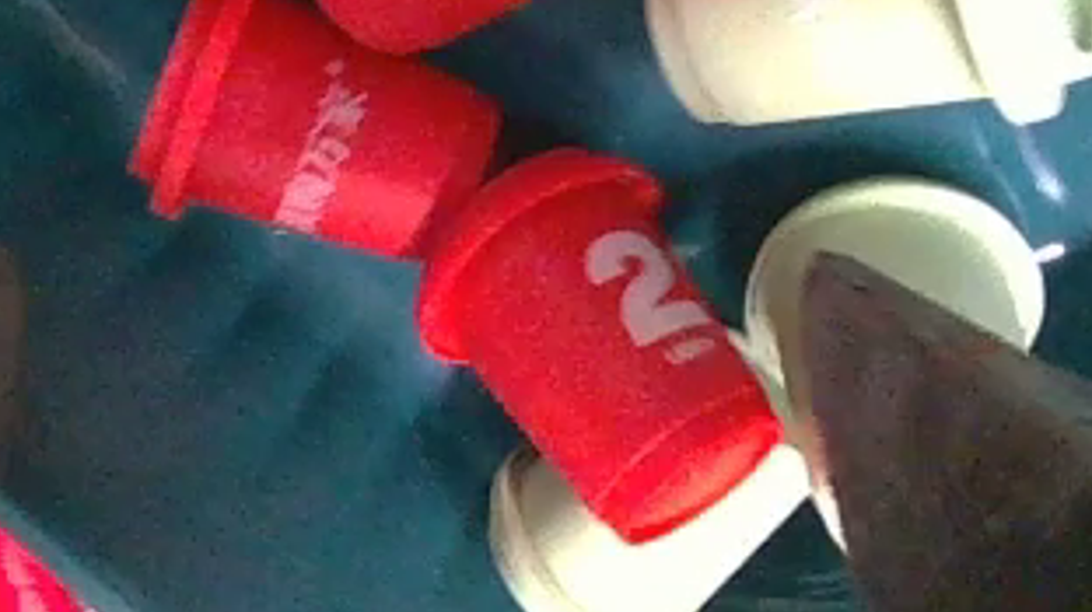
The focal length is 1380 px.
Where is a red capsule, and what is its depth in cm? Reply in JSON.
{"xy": [600, 344], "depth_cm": 16.3}
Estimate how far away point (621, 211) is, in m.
0.17
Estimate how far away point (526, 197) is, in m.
0.17
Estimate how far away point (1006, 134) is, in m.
0.17
